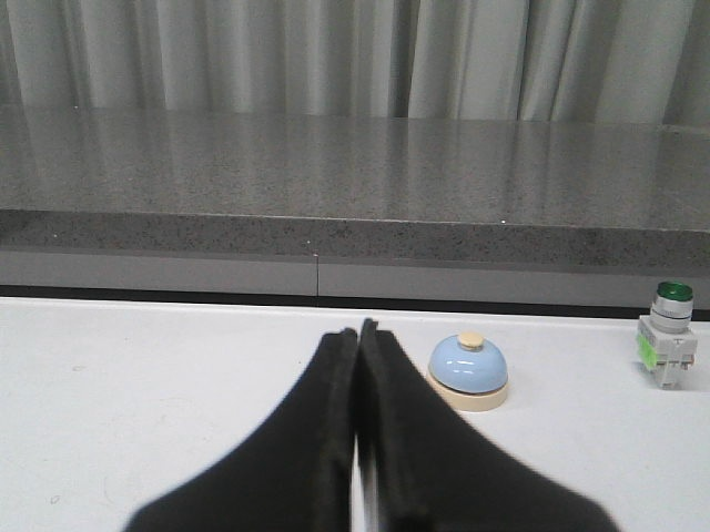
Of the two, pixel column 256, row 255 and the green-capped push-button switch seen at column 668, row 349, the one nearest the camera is the green-capped push-button switch seen at column 668, row 349.
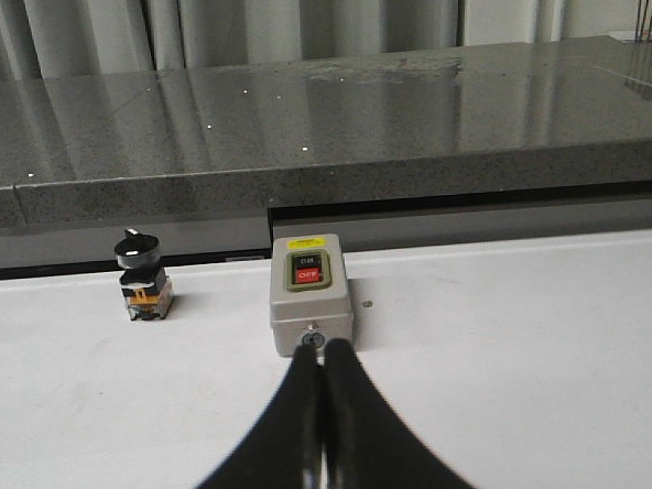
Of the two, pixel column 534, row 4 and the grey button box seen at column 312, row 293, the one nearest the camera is the grey button box seen at column 312, row 293.
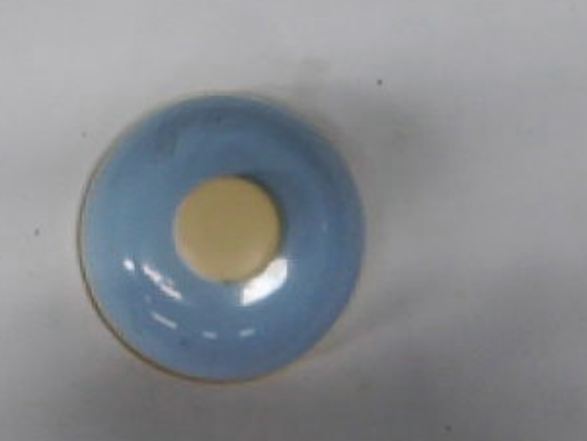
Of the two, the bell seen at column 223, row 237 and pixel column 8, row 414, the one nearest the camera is the bell seen at column 223, row 237.
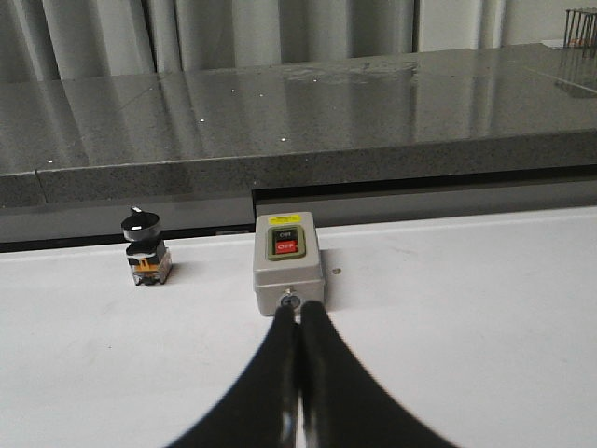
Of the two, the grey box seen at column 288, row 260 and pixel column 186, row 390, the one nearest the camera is pixel column 186, row 390.
